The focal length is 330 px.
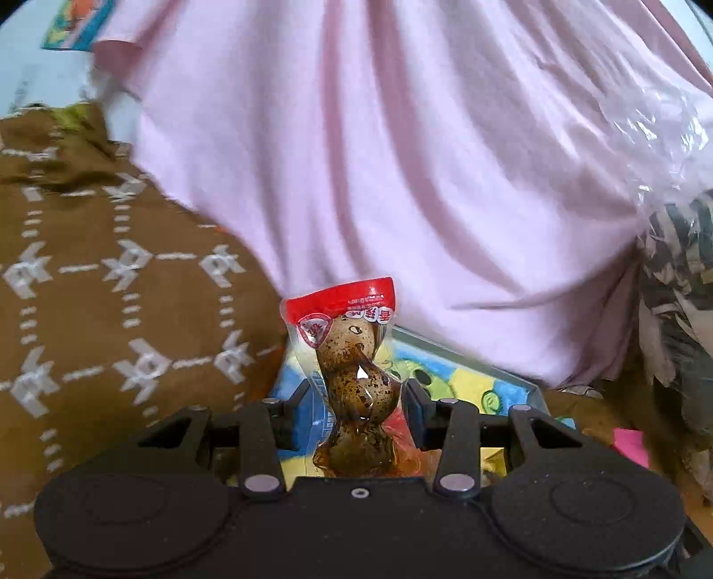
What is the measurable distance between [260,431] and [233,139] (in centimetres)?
30.8

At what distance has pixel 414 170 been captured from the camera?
0.356 metres

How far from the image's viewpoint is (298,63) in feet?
0.846

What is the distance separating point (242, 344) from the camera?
9.20 inches

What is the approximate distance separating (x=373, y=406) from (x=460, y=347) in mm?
295

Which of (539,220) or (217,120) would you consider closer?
(217,120)

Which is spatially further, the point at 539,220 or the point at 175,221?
the point at 539,220

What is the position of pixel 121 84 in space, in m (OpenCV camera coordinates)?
(-0.325, -0.304, 0.286)

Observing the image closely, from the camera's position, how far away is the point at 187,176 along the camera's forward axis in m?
0.300

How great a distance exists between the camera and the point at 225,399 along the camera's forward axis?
0.210 metres

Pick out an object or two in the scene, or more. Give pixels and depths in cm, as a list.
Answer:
- brown patterned blanket (112, 290): 16.7 cm
- pink cloth (401, 156): 35.2 cm
- grey tray (467, 362): 41.4 cm

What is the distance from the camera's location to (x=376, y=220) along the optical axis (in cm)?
35.7

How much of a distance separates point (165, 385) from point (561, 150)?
50.0 centimetres

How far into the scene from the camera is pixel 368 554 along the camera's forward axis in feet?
0.136

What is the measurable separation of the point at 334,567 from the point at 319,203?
33.8cm

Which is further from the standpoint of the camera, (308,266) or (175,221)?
(308,266)

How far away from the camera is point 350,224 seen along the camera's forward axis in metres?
0.350

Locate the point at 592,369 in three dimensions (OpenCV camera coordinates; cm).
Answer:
(40.5, 10.8, 47.3)
